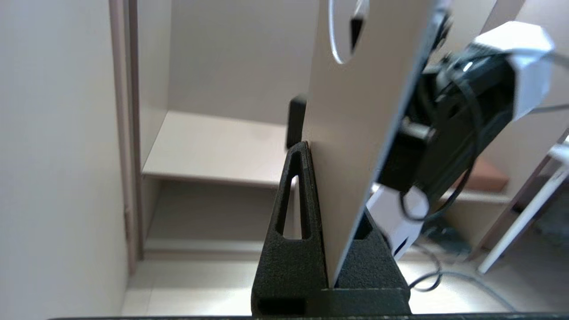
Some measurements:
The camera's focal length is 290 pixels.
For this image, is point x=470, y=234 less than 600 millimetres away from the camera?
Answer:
no
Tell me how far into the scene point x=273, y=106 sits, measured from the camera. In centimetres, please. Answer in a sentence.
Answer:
Measured from the camera, point x=273, y=106 is 127.0 centimetres away.
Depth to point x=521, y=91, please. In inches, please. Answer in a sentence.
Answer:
Point x=521, y=91 sits 14.1 inches from the camera.
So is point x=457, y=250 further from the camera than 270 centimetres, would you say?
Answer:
no
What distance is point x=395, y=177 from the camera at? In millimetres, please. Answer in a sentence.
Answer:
Point x=395, y=177 lies at roughly 213 millimetres from the camera.
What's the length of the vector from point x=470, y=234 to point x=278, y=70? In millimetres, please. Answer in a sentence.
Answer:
Between point x=470, y=234 and point x=278, y=70, the distance is 1197 millimetres.
